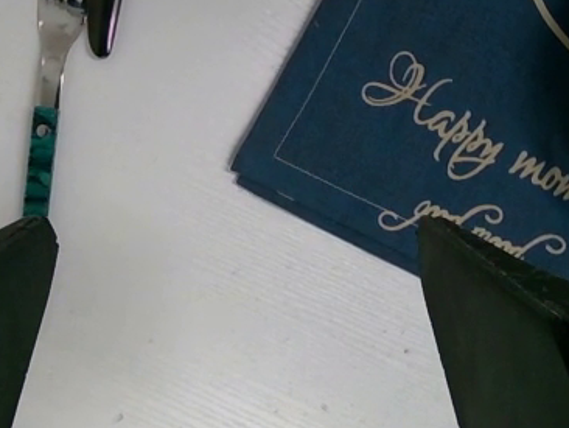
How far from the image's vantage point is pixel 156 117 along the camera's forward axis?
0.315 metres

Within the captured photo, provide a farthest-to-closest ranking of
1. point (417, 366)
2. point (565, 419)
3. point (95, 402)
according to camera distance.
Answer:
point (417, 366)
point (95, 402)
point (565, 419)

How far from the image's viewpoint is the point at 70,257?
12.46 inches

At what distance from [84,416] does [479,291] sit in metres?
0.276

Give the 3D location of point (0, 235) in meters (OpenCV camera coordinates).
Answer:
(-0.060, 0.005, 0.126)

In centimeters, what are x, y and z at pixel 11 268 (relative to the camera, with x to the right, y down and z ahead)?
(-5.6, 1.1, 12.4)

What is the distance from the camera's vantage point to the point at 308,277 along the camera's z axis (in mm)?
343

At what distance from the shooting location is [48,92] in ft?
0.986

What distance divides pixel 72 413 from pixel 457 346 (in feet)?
0.859

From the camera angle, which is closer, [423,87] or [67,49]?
[67,49]

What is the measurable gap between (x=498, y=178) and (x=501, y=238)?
0.035m

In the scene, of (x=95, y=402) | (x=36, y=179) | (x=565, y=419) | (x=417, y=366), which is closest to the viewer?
(x=565, y=419)

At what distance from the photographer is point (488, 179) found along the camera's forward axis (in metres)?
0.354

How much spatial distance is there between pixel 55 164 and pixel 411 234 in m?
0.197

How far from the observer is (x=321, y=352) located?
1.149 ft

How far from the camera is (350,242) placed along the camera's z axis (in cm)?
34.4

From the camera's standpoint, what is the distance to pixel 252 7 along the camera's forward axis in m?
0.317

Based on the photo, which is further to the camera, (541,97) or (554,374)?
(541,97)

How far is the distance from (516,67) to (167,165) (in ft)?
0.675

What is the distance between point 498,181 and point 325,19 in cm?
13.6

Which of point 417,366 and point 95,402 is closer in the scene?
point 95,402

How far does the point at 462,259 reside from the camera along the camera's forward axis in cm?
12.2

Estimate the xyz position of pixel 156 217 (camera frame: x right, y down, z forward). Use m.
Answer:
(-0.068, 0.001, 0.322)
